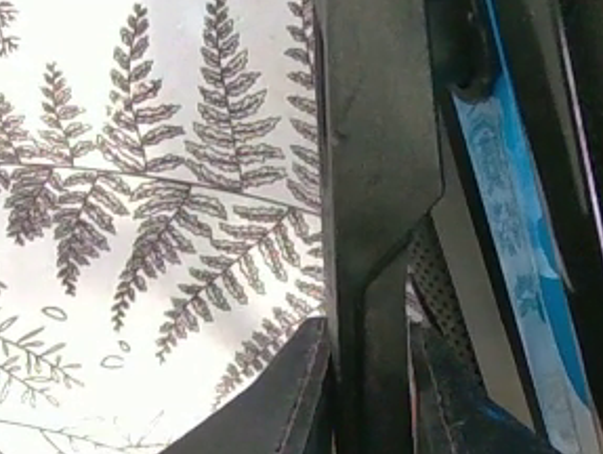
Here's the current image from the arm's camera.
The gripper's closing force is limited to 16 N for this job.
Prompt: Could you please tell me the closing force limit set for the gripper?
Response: The gripper's closing force is limited to 16 N.

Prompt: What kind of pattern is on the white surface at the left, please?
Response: Dark line drawings of fern leaves

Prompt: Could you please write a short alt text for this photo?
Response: Dark objects over a fern-patterned white surface

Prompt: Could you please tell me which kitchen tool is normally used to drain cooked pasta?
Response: A colander

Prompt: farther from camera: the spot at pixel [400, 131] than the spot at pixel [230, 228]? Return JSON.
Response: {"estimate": false}

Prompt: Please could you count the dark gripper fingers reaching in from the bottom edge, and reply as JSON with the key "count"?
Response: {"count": 2}

